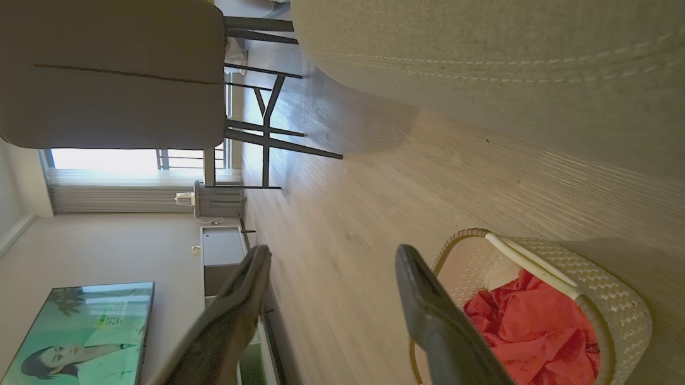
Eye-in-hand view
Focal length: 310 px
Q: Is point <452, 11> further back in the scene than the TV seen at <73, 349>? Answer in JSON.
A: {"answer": false}
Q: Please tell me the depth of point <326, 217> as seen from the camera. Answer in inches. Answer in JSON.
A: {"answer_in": 51.3}
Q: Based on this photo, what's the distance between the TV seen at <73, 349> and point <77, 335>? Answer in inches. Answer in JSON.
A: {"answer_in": 4.7}
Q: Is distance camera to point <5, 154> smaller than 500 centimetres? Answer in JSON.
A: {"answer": true}
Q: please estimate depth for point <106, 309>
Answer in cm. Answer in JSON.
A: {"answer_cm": 221.2}
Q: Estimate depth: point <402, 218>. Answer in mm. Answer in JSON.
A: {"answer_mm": 805}
